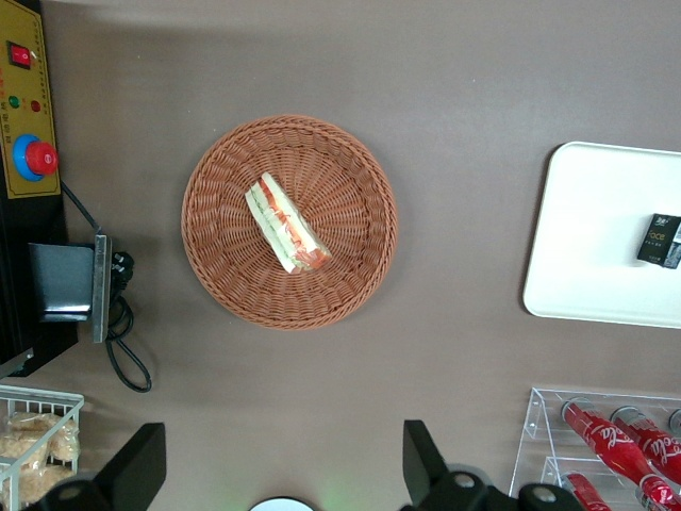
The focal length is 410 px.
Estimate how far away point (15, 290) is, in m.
0.50
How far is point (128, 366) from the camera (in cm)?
66.0
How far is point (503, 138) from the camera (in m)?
0.59
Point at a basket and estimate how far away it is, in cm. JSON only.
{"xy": [213, 256], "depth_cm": 59.0}
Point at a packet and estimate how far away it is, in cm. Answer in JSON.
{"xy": [660, 238], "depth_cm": 60.0}
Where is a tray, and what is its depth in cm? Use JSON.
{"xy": [596, 234], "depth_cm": 62.2}
